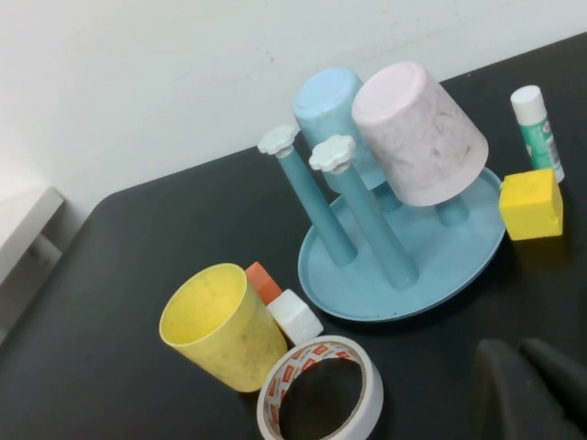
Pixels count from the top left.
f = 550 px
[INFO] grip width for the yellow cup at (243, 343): 6cm
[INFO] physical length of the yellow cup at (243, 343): 9cm
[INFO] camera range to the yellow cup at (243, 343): 38cm
